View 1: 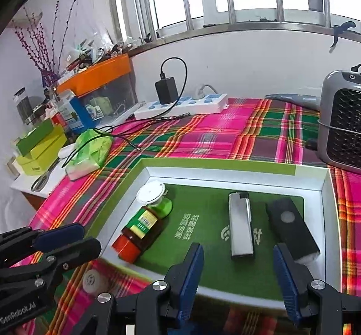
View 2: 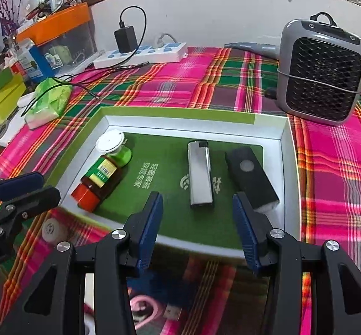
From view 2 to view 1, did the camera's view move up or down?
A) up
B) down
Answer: A
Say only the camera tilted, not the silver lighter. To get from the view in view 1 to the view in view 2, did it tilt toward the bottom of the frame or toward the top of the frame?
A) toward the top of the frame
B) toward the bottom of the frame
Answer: B
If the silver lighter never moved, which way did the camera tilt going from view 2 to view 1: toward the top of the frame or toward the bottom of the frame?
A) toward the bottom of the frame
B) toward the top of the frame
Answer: B
